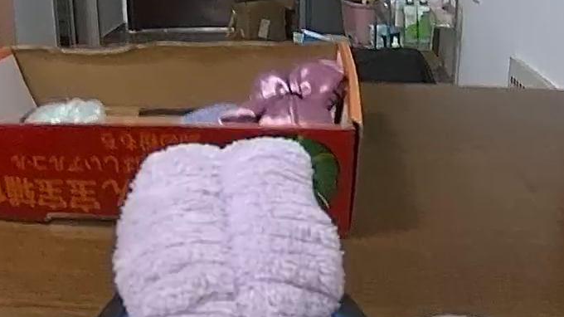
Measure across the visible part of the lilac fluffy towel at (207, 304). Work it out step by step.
True span ≈ 4.3 cm
Opposite edges: (127, 308), (339, 299)
Span in pixels = √((339 − 127)² + (308 − 299)²) = 212 px
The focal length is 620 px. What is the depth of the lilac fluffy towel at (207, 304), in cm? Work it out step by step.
Depth = focal length × true span / span in pixels = 620 × 4.3 / 212 = 12.6 cm
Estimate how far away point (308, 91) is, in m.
0.404
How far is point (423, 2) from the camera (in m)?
1.916
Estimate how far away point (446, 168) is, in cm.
45.4
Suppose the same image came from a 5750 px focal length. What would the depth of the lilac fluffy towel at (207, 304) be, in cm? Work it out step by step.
Depth = focal length × true span / span in pixels = 5750 × 4.3 / 212 = 116.6 cm
